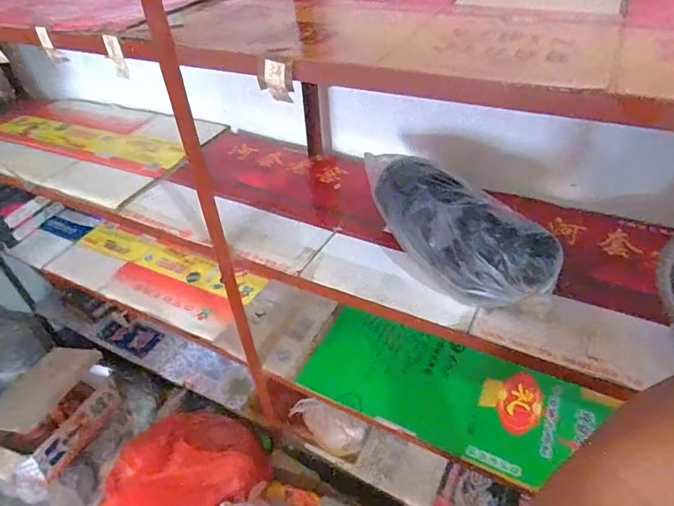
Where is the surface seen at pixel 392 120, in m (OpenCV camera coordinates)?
(0.101, -0.242, 0.798)

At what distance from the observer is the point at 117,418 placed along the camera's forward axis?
1.087 metres

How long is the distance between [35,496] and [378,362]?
33.56 inches

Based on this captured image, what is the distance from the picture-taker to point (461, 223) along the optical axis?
1.741 feet

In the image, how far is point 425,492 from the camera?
36.98 inches

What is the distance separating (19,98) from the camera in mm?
1214

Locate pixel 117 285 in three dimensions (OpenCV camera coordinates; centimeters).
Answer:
(-52.8, 7.9, 105.4)

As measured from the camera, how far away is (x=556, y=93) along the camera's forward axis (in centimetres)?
33.0

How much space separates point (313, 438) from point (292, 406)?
88 millimetres

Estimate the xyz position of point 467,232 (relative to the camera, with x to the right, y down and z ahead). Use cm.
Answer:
(15.6, -2.4, 52.0)

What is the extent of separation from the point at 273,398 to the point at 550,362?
723mm

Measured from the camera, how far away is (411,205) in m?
0.593

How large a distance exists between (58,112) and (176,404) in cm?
88.0

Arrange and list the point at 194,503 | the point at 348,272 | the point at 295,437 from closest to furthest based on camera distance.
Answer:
the point at 348,272 < the point at 194,503 < the point at 295,437

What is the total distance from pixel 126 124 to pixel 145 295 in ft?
1.610

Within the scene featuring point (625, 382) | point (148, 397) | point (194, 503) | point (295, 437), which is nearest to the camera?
point (625, 382)

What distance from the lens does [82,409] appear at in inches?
40.90

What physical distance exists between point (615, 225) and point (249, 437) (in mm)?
870

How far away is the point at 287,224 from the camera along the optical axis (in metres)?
0.712

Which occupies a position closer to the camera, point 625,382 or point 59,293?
point 625,382

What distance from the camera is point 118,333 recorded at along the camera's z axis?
1.338 metres

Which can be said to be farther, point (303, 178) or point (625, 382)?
point (303, 178)

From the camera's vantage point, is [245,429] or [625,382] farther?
[245,429]
